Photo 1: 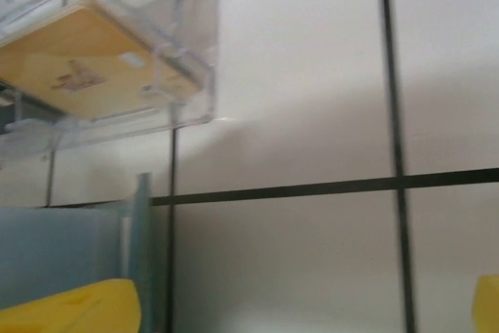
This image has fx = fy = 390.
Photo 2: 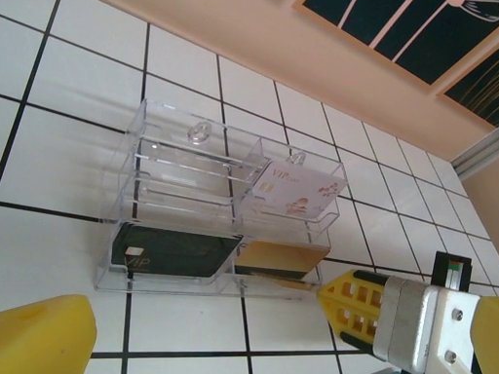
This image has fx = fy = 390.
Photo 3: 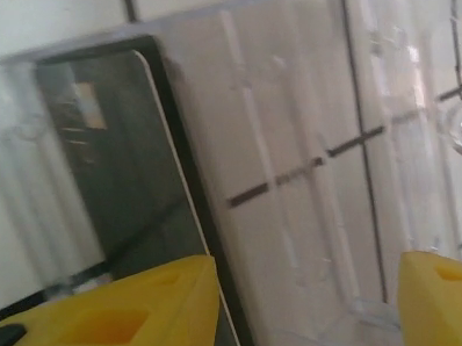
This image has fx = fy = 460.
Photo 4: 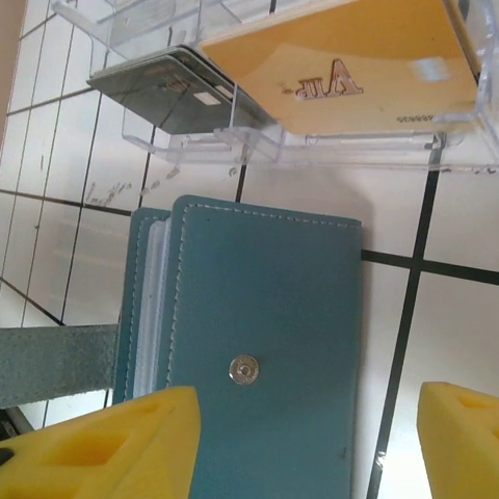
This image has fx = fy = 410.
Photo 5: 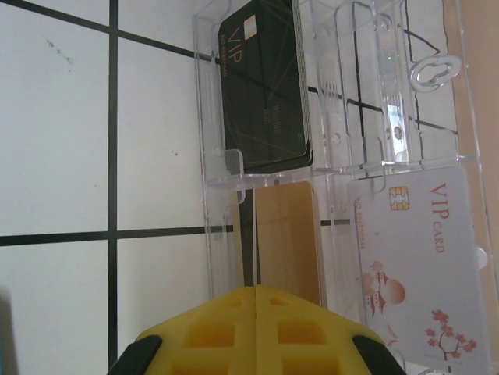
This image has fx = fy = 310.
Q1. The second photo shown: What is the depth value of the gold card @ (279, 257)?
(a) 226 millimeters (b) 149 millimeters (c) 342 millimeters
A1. (c) 342 millimeters

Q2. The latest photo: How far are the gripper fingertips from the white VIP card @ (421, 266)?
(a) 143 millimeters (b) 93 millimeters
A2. (b) 93 millimeters

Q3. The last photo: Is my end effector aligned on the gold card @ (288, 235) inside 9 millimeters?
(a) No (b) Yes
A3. (a) No

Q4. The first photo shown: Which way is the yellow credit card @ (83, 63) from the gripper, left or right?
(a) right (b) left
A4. (b) left

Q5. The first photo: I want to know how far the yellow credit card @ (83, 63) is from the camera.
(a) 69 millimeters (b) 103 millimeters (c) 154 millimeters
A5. (c) 154 millimeters

